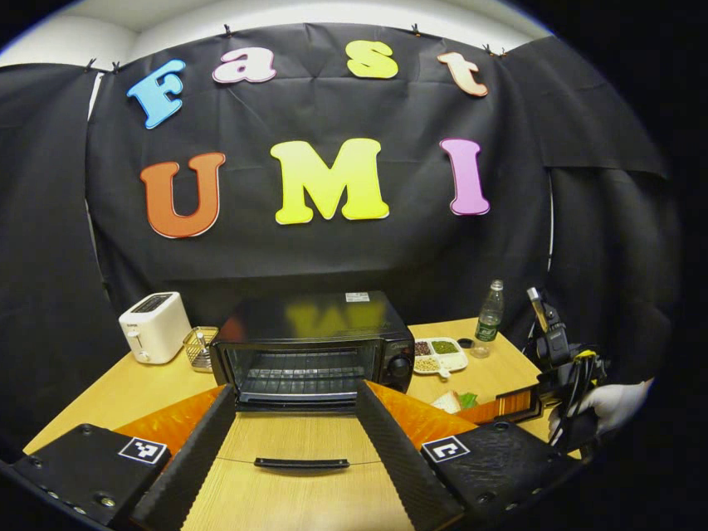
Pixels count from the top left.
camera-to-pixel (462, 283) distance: 89.4 centimeters.
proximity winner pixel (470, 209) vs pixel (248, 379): Pixel (248, 379).
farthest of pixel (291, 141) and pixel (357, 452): Pixel (291, 141).
